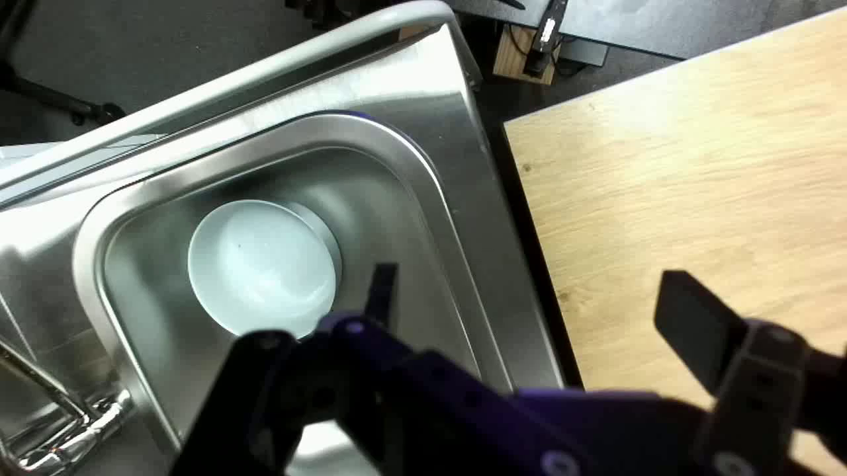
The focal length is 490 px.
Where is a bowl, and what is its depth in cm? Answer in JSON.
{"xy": [261, 268], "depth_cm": 61.3}
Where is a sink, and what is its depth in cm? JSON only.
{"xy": [380, 199], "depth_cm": 57.8}
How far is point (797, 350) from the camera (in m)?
0.111
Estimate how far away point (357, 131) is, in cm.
40.6
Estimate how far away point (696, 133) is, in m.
0.385
